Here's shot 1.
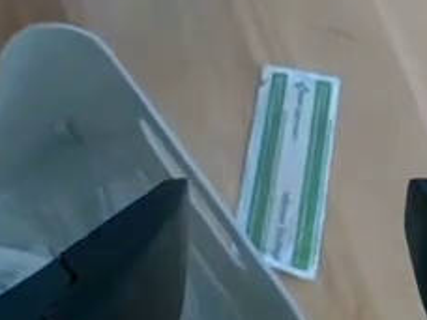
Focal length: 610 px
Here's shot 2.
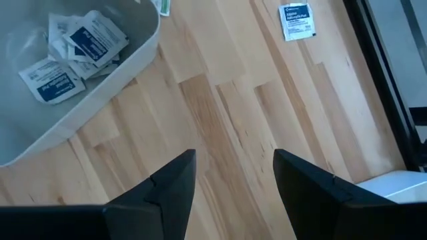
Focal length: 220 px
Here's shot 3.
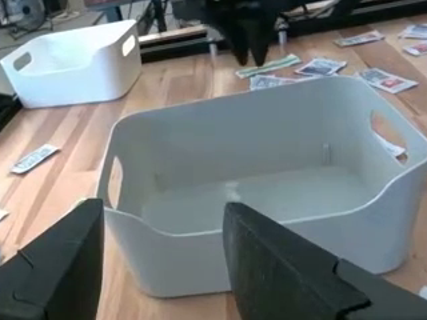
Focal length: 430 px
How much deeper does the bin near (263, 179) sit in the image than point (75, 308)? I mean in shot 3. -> It's 12.8in farther away.
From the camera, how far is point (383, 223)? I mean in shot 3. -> Close to 10.3in.
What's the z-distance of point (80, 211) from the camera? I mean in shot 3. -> I'd estimate 3.7in.
